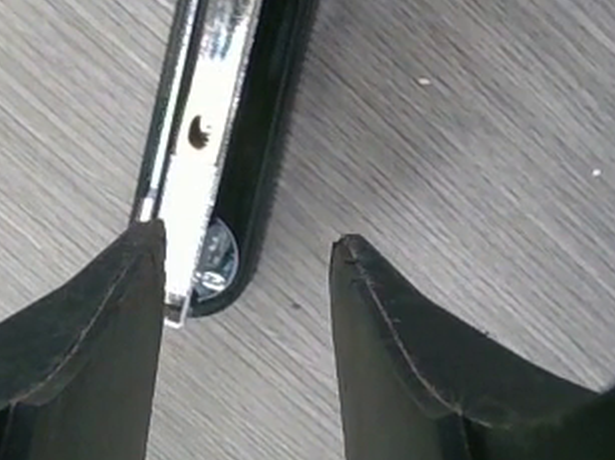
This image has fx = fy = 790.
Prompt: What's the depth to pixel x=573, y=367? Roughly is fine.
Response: 22 cm

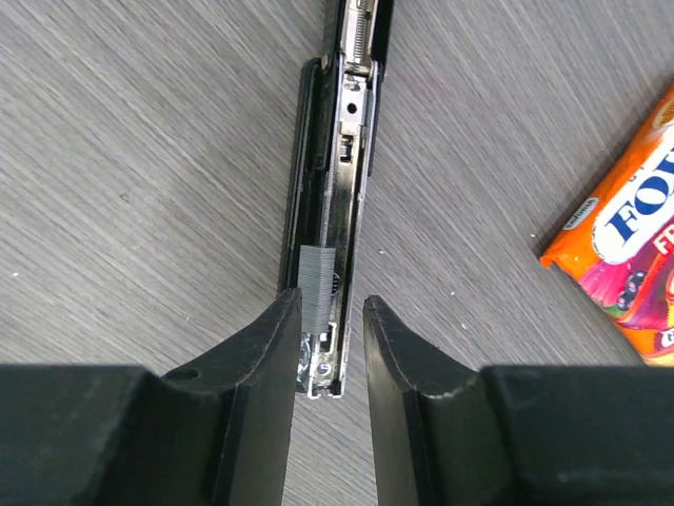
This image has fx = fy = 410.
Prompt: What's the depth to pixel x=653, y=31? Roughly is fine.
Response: 23 cm

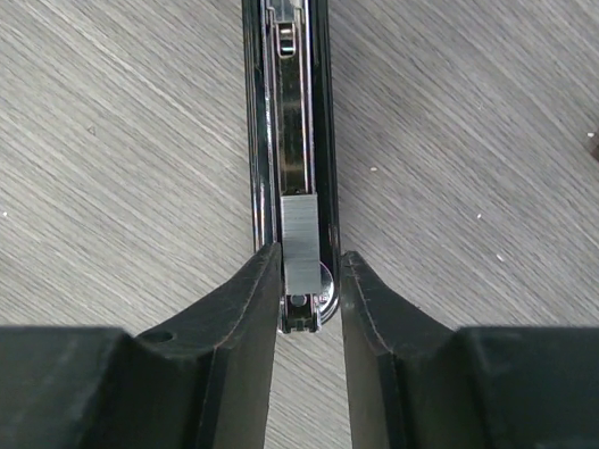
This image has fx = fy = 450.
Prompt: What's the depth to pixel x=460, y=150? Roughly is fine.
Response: 18 cm

